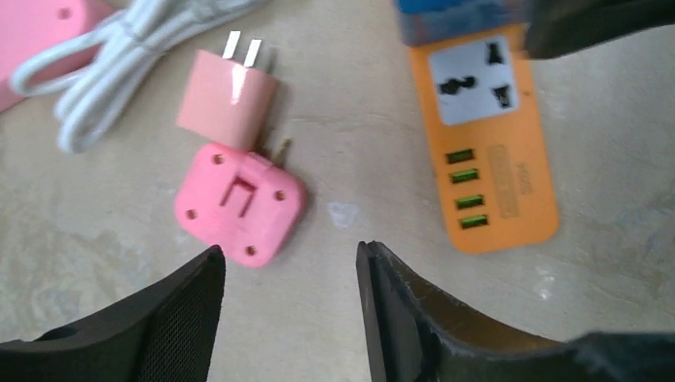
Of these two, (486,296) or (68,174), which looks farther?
(68,174)

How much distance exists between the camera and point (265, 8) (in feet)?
0.745

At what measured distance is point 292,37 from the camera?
8.95 inches

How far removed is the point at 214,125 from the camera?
0.213 meters

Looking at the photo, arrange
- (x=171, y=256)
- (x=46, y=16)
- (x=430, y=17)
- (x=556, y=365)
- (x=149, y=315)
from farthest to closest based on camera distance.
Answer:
(x=171, y=256) → (x=46, y=16) → (x=430, y=17) → (x=149, y=315) → (x=556, y=365)

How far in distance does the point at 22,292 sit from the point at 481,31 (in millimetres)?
326

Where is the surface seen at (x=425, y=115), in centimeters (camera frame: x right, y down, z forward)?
(4.0, -3.5, 19.2)

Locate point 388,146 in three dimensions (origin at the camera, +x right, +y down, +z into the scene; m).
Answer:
(0.028, -0.024, 0.228)

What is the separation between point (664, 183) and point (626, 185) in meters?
0.017

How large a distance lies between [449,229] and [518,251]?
0.054 metres

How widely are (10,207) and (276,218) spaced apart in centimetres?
19.3

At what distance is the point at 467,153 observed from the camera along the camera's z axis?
7.57 inches

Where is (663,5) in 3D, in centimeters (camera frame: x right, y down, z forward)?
(6.5, -3.7, 8.5)

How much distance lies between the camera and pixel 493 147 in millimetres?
191

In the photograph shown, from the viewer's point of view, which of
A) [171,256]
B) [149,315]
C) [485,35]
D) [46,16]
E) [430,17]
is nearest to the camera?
[149,315]

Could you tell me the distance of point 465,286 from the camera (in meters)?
0.233

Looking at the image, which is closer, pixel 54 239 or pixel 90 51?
pixel 90 51

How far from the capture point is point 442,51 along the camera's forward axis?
0.613 feet

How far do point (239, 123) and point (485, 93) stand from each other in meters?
0.119

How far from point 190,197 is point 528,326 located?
19.9cm

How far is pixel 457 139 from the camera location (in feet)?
0.630

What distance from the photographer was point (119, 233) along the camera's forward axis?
0.260m
